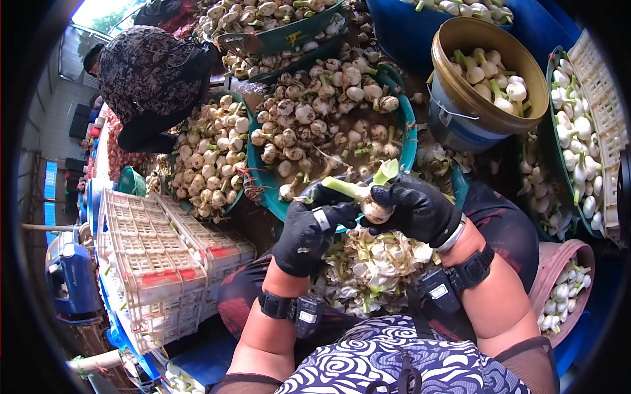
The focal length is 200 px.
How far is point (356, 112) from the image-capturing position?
24.55 inches

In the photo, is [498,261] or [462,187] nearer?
[498,261]

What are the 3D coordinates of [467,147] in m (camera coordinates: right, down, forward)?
(0.448, -0.154, 0.514)

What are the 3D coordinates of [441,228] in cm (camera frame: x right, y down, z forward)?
(13.6, 3.8, 20.9)

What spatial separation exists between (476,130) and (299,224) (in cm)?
48.9

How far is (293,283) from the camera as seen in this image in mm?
261

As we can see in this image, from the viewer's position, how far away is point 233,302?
30.4cm

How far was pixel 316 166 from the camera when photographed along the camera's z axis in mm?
648

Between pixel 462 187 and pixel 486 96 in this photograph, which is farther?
pixel 462 187

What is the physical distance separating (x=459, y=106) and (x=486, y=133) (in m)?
0.119

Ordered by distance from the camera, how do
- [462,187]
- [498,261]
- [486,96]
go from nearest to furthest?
[498,261]
[486,96]
[462,187]

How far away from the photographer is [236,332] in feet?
0.978

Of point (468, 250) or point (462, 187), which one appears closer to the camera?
point (468, 250)

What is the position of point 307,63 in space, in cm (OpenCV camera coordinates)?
(-7.1, -50.1, 64.3)

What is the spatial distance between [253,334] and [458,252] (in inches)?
12.14

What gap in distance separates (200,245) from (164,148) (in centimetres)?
82.4

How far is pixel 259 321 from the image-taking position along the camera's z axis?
0.245m

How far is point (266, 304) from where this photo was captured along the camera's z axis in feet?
0.828

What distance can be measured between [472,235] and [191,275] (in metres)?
0.660

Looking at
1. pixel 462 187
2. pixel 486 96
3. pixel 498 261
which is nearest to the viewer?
pixel 498 261

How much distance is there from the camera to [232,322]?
29.4 centimetres

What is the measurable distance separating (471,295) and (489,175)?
0.629 meters

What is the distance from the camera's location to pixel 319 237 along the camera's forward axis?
248mm
